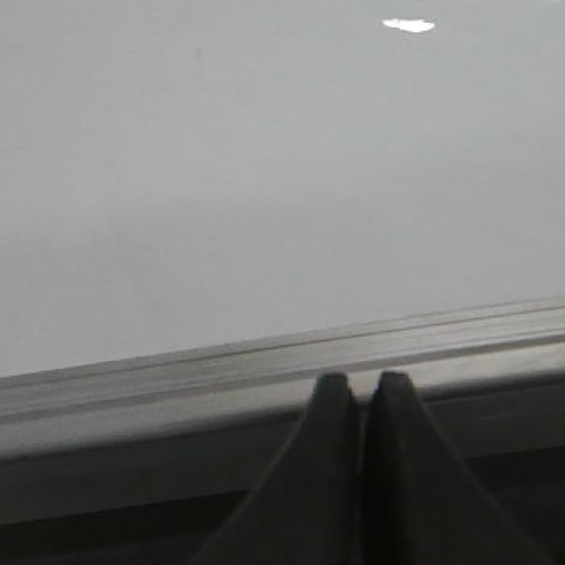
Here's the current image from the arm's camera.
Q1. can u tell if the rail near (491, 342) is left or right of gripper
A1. right

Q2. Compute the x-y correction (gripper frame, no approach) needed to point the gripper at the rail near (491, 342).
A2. right: 3.2 cm and down: 2.6 cm

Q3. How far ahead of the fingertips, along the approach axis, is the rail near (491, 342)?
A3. 6.9 cm

